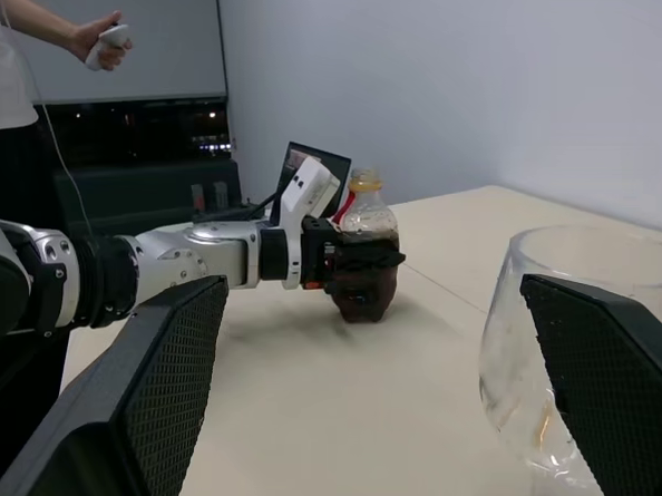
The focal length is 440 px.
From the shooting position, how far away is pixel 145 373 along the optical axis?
0.063m

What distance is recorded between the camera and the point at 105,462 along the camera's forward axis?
0.188 ft

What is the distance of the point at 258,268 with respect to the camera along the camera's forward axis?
38.8 cm

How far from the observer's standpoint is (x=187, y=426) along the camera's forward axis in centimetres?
7.5

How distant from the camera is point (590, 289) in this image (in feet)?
0.279

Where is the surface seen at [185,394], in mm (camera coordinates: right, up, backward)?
(-25, -25, -75)

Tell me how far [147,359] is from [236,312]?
0.403 m

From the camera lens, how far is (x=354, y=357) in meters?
0.384

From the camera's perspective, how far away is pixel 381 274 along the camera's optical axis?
41.5 centimetres

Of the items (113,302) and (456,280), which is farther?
(456,280)

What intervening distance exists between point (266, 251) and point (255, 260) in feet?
0.041

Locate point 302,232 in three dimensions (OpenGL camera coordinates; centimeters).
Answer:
(-2.5, 1.4, -39.8)

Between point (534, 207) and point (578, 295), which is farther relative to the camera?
point (534, 207)

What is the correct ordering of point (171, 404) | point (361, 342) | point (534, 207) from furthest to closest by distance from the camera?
point (534, 207) → point (361, 342) → point (171, 404)

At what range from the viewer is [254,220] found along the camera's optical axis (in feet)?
1.364

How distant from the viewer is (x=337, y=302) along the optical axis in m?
0.422

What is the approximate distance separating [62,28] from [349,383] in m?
0.978

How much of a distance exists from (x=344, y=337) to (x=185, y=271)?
0.158 m

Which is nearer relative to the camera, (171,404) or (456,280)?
(171,404)

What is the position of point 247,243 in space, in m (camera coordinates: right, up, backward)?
(-0.071, 0.004, -0.378)

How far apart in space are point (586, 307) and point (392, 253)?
0.337 metres

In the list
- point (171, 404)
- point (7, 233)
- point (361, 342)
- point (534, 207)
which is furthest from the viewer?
point (534, 207)
